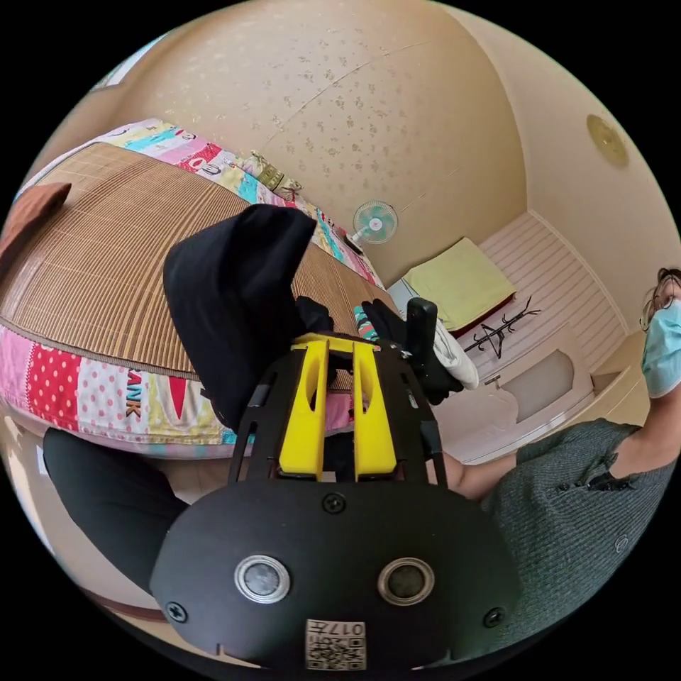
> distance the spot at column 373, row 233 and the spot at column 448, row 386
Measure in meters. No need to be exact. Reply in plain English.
Approximately 1.5 m.
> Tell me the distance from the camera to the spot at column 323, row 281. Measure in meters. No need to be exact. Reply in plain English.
Maybe 0.9 m.
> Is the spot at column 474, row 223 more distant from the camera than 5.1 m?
Nope.
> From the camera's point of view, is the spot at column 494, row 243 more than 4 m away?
Nope.
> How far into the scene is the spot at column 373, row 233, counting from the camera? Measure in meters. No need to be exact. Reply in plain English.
The spot at column 373, row 233 sits about 1.7 m away.
